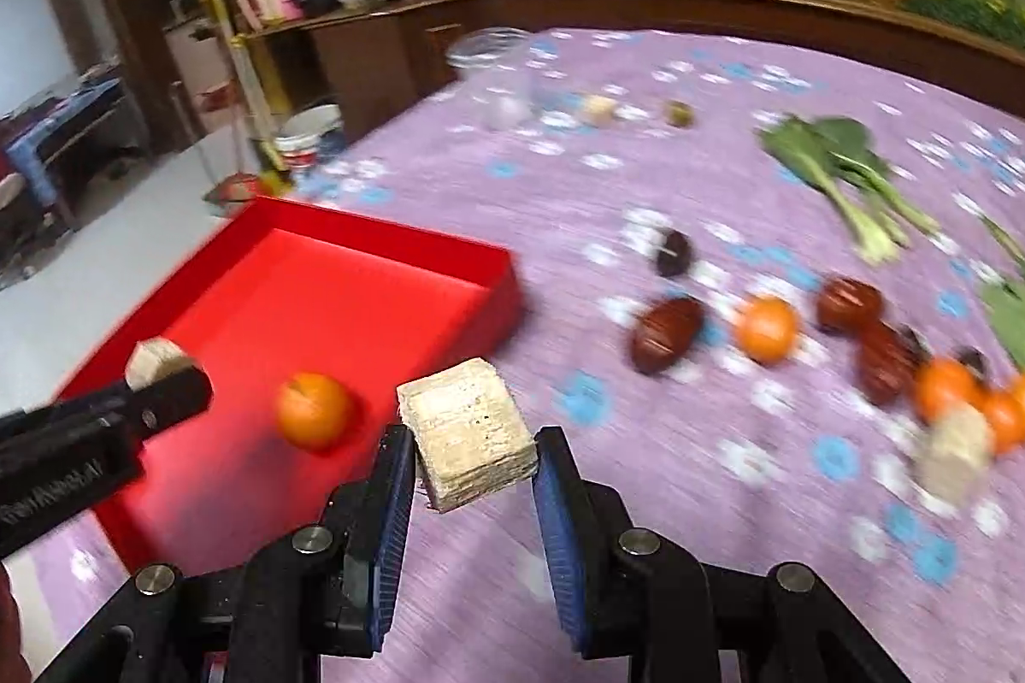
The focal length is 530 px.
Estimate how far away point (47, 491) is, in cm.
8.8
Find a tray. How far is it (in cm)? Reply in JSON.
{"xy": [502, 270], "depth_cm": 25.3}
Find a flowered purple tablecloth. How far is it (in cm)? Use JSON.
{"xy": [846, 568], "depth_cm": 14.6}
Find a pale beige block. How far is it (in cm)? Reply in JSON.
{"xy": [472, 437], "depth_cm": 10.6}
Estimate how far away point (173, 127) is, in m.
3.211
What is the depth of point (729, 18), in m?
1.016
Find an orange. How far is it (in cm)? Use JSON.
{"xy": [315, 411], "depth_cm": 22.6}
